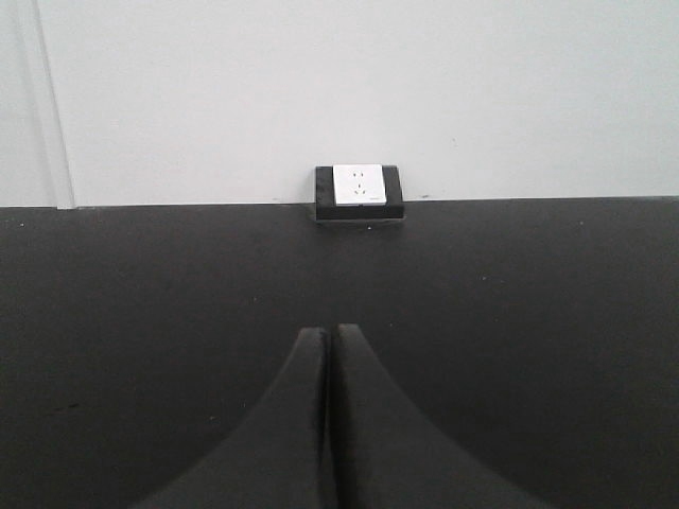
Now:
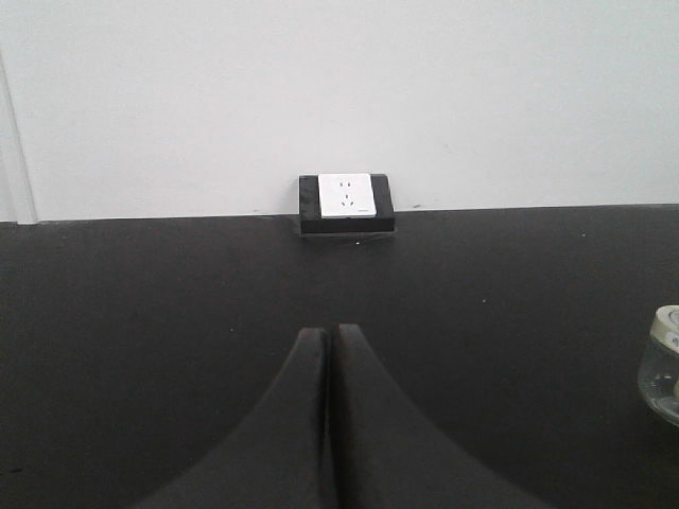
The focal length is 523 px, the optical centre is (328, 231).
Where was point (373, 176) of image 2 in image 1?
[385, 167]
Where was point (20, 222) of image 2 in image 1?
[59, 207]
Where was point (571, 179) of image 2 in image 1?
[574, 172]
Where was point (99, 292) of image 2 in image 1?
[133, 268]
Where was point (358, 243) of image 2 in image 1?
[369, 228]
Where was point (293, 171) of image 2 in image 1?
[309, 161]
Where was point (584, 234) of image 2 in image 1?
[584, 223]
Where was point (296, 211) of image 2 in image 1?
[312, 199]
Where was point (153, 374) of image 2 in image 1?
[184, 336]
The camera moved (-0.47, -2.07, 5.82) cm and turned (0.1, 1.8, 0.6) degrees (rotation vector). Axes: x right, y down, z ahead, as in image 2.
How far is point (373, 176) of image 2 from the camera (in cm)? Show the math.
Same point in image 1: (385, 167)
Lens distortion: small
Without the rotation = (385, 167) rotated by (-0.1, -1.8, -0.6) degrees = (368, 168)
Disparity in y = 168 - 176 = -8 px, too small to triangulate
Estimated depth ≈ 85.5 cm
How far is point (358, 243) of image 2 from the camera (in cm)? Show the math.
Same point in image 1: (369, 228)
Lens distortion: small
Without the rotation = (369, 228) rotated by (-0.1, -1.8, -0.6) degrees = (352, 229)
Disparity in y = 229 - 243 = -14 px
Pixels from centre = 229 - 231 = -2 px
Depth = (focal length × move down - pixels from centre × move ahead) / disparity = (523 × (-2.07) - (-2) × 5.82) / (-14) = (-1082.61 - (-11.64)) / (-14) = -1070.97 / (-14) = 76.5 cm
